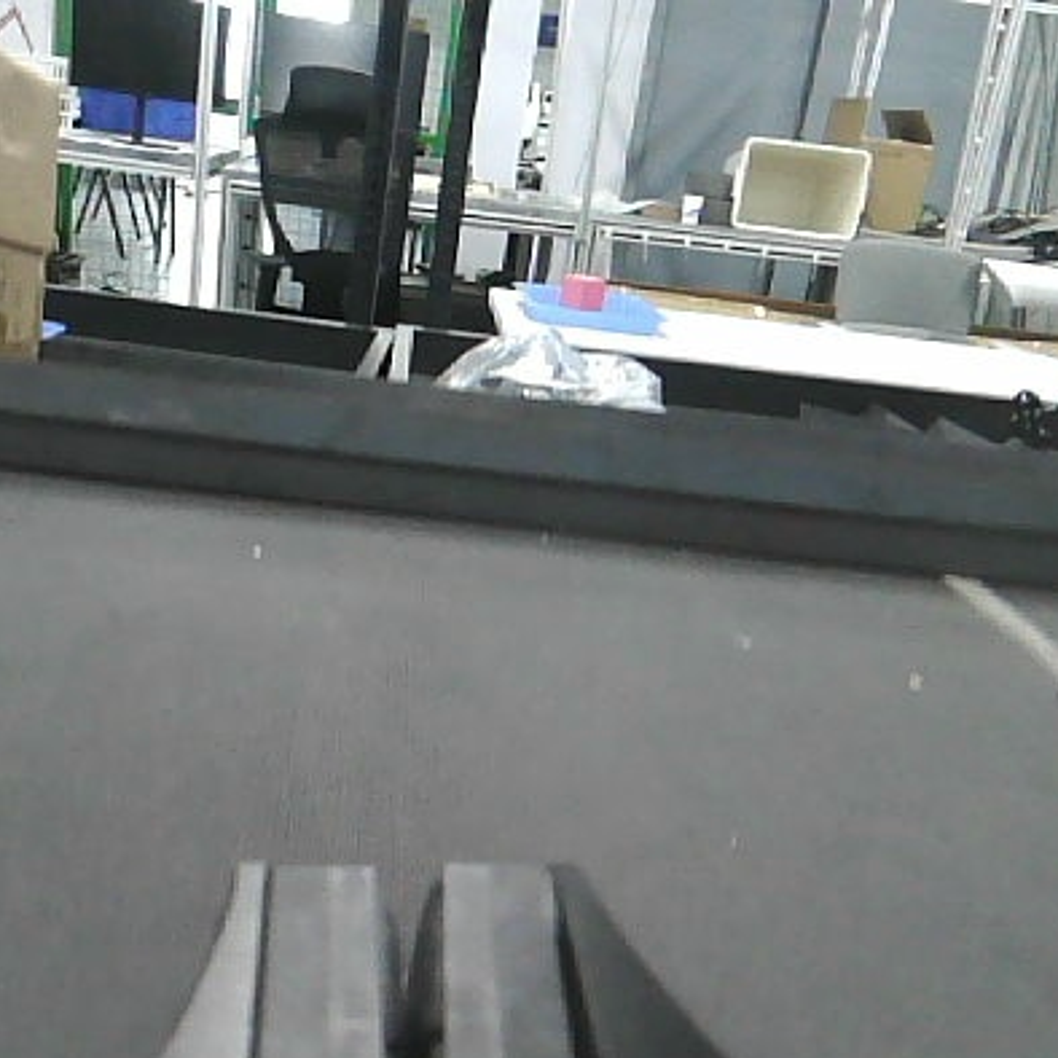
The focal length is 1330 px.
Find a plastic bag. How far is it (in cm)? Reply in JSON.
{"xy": [535, 363], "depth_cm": 158.1}
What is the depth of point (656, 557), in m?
0.90
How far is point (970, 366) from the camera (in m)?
2.13
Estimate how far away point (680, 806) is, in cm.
58.1
